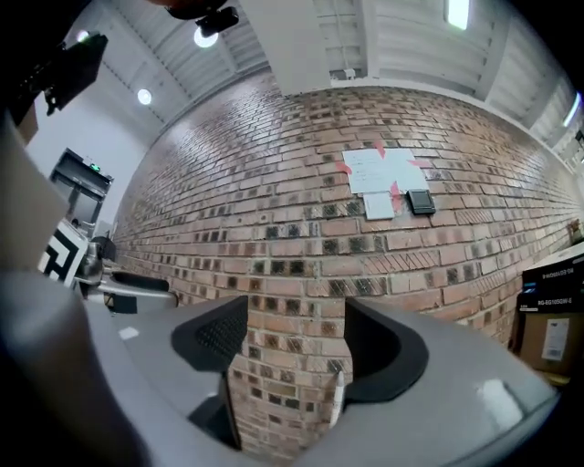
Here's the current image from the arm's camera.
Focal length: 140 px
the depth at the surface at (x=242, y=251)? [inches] 19.3
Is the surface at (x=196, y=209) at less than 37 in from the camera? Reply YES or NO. YES
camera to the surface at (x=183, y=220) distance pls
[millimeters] 680
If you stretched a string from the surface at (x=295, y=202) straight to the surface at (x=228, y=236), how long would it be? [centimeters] 30.2
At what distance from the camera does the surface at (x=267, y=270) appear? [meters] 0.439
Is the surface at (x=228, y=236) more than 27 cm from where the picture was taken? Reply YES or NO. YES
